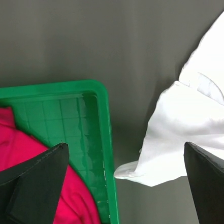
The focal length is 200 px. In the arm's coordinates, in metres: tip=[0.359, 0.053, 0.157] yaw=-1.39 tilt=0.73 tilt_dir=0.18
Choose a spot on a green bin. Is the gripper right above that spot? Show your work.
Green bin: pixel (102, 94)
Going straight down, the gripper lands at: (126, 121)
Gap right in the image ≈ -0.026 m
Gap up in the image ≈ 0.040 m
Image right, in the arm's axes = (cos(yaw), sin(yaw)) = (cos(-1.39), sin(-1.39)) = (0.180, -0.984)
Image up, in the arm's axes = (-sin(yaw), cos(yaw)) = (0.984, 0.180)
Move = gap right * image right + gap up * image up = -0.026 * (0.180, -0.984) + 0.040 * (0.984, 0.180) = (0.035, 0.033) m
Target = tip + move = (0.359, 0.053) + (0.035, 0.033) = (0.394, 0.086) m
Length of the move = sqrt(0.035^2 + 0.033^2) = 0.048 m
Lined up (within 0.02 m)? 0.048 >= 0.02, so no
